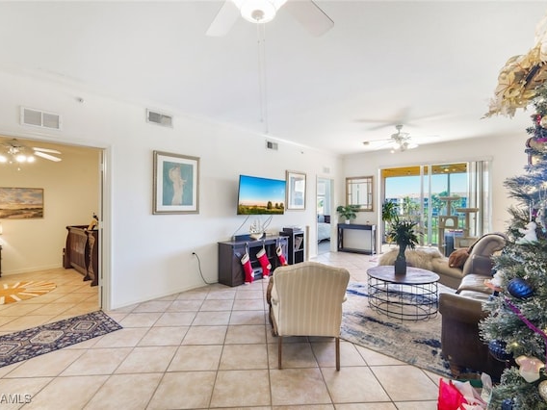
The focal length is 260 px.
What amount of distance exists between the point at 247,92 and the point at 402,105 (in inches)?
85.4

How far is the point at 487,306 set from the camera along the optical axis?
1.34m

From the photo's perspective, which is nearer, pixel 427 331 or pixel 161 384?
pixel 161 384

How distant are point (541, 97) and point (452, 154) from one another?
18.6ft

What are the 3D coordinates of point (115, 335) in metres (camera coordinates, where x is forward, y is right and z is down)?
(2.69, -1.66, 1.36)

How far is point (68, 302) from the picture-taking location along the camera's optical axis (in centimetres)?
355

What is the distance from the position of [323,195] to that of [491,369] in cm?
689

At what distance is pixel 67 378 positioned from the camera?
2.03 meters

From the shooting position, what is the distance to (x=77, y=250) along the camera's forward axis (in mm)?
5052

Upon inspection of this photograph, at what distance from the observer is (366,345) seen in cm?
251

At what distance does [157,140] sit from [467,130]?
5540mm

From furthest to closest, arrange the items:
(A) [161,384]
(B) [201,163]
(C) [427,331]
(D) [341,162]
(D) [341,162], (B) [201,163], (C) [427,331], (A) [161,384]

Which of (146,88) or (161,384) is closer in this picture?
(161,384)

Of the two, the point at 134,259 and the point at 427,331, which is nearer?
the point at 427,331

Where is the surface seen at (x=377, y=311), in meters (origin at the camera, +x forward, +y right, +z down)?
(3.30, 1.33, 1.36)

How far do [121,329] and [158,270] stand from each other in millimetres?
1025

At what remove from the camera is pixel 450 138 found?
18.1ft

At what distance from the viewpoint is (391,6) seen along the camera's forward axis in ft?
6.03

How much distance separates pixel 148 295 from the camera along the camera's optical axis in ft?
12.0

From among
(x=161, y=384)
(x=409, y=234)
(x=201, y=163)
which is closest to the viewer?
(x=161, y=384)

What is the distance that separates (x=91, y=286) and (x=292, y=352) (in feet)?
12.2

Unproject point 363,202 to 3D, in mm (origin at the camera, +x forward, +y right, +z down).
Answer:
(7385, 2573, -68)

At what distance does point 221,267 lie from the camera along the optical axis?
175 inches
